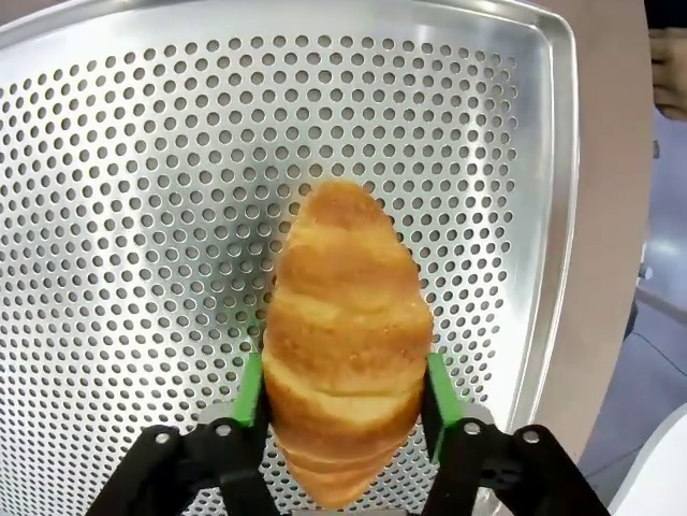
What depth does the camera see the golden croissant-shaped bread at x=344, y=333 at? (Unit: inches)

4.3 inches

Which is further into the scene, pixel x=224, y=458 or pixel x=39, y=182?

pixel x=39, y=182

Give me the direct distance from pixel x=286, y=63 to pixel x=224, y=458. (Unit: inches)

5.0 inches

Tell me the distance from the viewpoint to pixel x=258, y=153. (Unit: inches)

5.3 inches

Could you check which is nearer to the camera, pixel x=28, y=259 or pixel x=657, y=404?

pixel x=28, y=259

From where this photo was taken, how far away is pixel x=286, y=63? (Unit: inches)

5.0 inches

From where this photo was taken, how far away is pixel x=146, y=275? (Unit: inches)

5.5 inches

